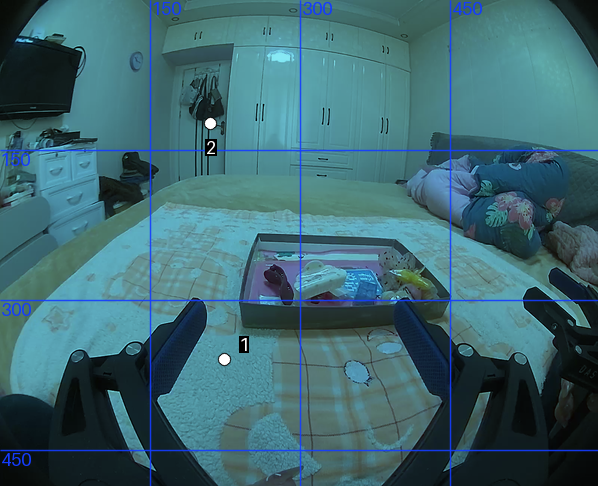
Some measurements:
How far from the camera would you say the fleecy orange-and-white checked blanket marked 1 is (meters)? ~0.21 m
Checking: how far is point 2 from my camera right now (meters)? ~2.83 m
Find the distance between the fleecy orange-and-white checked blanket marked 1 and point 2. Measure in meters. ~3.37 m
